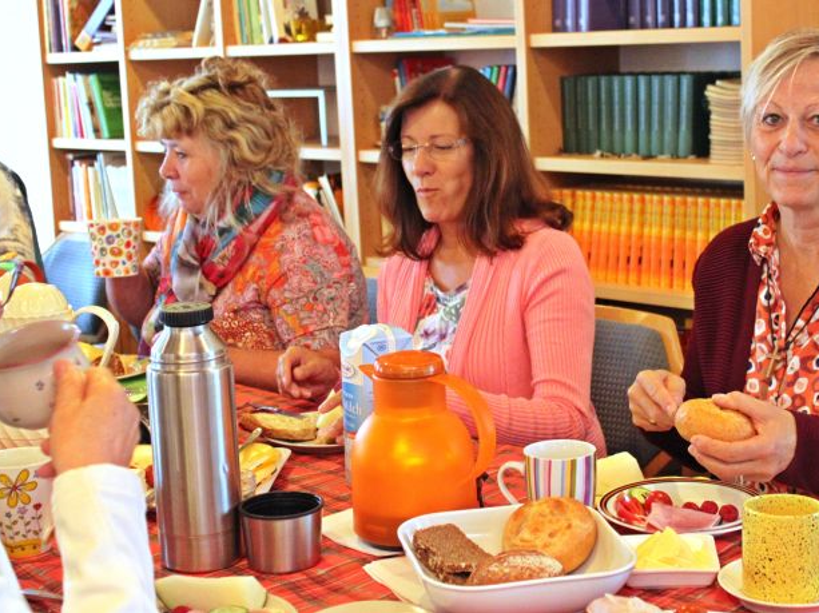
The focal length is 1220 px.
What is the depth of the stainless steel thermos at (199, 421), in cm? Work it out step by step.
Opposite edges: (184, 302), (202, 572)
Physical span parallel to the image plane ≈ 31.2 cm
Span in pixels = √((202 - 184)² + (572 - 302)²) = 271 px
Depth = focal length · physical span / span in pixels = 1220 · 31.2 / 271 = 140.5 cm
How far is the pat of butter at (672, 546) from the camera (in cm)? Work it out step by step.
Opposite edges: (635, 555), (710, 555)
Physical span parallel to the image plane ≈ 8.2 cm
Span in pixels = 710 - 635 = 75 px
Depth = focal length · physical span / span in pixels = 1220 · 8.2 / 75 = 133.4 cm
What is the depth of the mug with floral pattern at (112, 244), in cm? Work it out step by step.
Opposite edges: (115, 218), (115, 278)
Physical span parallel to the image plane ≈ 12.0 cm
Span in pixels = 278 - 218 = 60 px
Depth = focal length · physical span / span in pixels = 1220 · 12.0 / 60 = 244.0 cm
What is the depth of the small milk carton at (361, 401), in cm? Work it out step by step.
Opposite edges: (412, 337), (345, 478)
Physical span parallel to the image plane ≈ 21.5 cm
Span in pixels = √((412 - 345)² + (478 - 337)²) = 156 px
Depth = focal length · physical span / span in pixels = 1220 · 21.5 / 156 = 168.1 cm
